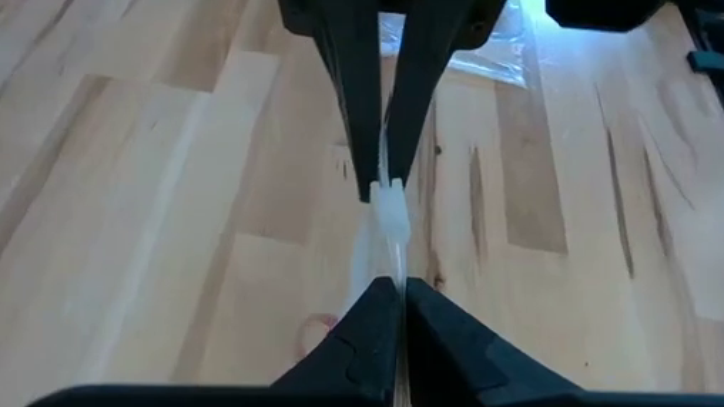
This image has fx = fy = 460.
I need to know which is nearer the camera, the spot at (63, 353) or the spot at (161, 125). Tell me briefly.
The spot at (63, 353) is closest.
Please tell me the depth of the spot at (223, 145) as seen from the camera. Round it. Tell me briefly.
I'd estimate 31 centimetres.
what depth is the spot at (297, 286) at
Round it. Tell me briefly.
The spot at (297, 286) sits about 27 centimetres away.
How far back from the lens is the spot at (579, 278)? Round it. Tell me briefly.
Depth: 31 centimetres.
